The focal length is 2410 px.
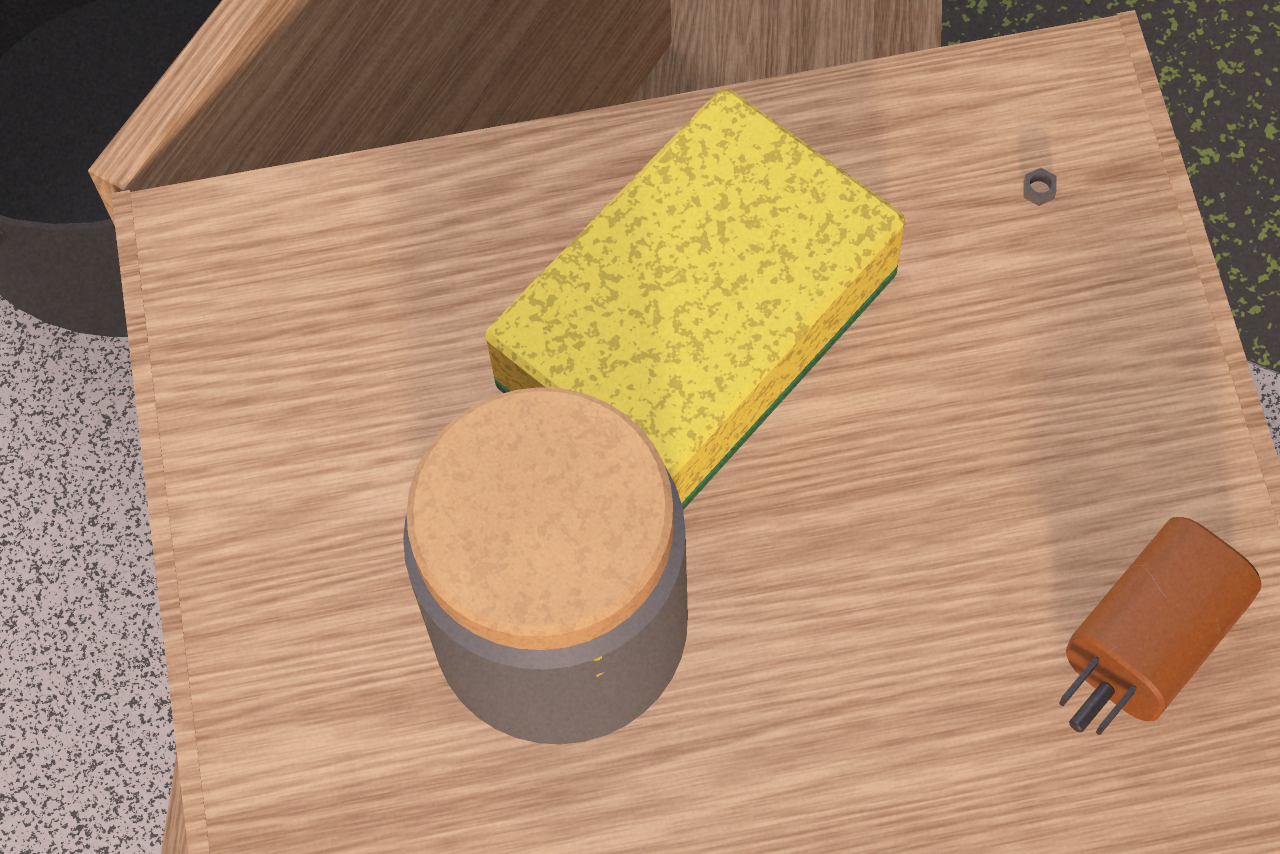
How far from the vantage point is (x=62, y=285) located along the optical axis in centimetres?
109.6

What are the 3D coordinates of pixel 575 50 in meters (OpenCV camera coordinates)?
(-0.029, -0.168, 1.079)

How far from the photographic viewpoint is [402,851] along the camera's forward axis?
678 mm

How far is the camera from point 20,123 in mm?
1190

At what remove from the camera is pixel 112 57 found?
1203 mm

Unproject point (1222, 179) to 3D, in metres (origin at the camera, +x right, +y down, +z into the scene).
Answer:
(0.502, -0.213, 2.078)

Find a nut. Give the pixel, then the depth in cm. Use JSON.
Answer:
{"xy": [1043, 178], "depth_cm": 75.3}

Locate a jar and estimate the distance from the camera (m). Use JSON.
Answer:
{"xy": [549, 564], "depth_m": 0.607}

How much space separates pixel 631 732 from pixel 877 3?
611 millimetres

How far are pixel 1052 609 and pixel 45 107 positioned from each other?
67.7 cm

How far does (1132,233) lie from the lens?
2.453 ft

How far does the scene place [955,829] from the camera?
676 mm

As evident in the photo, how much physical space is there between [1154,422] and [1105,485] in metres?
0.03

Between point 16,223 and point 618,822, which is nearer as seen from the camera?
point 618,822

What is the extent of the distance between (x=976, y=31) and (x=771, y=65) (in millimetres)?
990

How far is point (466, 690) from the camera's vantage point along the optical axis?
0.67 meters

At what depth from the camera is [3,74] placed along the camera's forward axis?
1.20m

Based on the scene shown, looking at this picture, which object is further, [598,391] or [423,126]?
[423,126]

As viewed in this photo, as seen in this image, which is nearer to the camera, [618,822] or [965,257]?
[618,822]
